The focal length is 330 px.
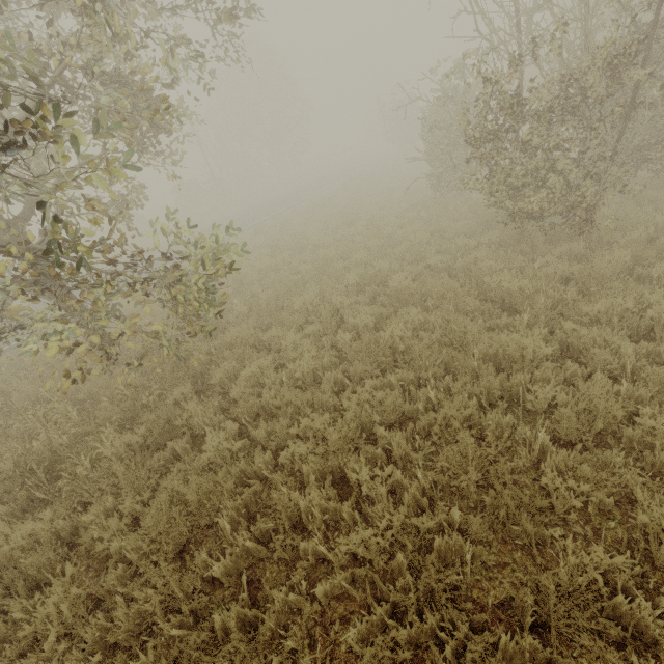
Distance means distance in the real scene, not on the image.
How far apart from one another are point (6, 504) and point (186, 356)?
360cm

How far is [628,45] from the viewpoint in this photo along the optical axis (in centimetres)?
525

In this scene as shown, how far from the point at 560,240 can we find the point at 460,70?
861 cm

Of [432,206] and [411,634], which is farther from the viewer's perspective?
[432,206]

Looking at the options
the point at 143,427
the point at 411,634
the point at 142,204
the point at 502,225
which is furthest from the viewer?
the point at 142,204

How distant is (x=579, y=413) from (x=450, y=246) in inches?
230

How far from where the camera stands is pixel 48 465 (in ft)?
16.2

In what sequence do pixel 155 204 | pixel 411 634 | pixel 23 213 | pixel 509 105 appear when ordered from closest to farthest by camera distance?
pixel 411 634 < pixel 509 105 < pixel 23 213 < pixel 155 204

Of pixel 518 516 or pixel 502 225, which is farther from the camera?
pixel 502 225

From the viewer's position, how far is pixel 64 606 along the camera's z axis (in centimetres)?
287

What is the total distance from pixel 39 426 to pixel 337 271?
271 inches

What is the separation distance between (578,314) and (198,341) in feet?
24.6

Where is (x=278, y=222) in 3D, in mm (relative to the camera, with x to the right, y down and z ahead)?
(-2829, -5795, 17578)

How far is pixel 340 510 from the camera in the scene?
3.54 metres

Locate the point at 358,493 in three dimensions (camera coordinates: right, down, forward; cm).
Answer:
(30, 183, 377)

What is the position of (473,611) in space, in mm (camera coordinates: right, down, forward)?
(1146, 2262, 2686)

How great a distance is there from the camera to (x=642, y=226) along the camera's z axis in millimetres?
6504

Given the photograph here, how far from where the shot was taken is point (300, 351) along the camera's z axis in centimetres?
593

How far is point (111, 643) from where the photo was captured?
3.10 metres

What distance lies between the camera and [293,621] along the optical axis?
2918 millimetres

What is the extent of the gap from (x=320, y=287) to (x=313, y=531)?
238 inches

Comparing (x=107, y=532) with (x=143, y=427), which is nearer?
(x=107, y=532)

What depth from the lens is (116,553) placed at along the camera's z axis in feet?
12.1
